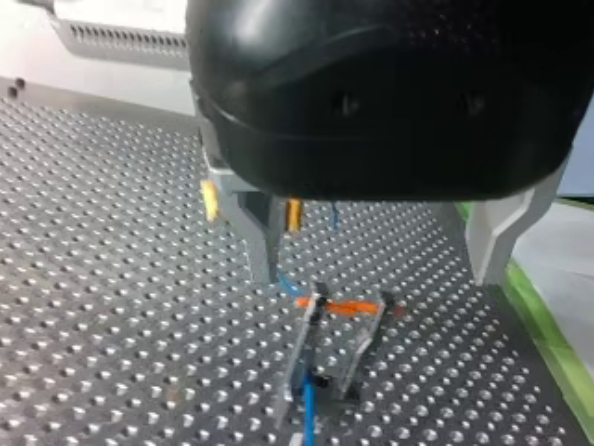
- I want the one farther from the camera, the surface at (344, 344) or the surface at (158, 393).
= surface at (344, 344)
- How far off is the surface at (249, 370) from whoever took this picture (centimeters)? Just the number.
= 38.2
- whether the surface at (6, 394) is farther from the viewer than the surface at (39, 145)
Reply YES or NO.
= NO
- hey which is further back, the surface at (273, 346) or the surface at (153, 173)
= surface at (153, 173)
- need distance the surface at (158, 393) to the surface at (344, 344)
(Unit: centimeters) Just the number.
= 14.2
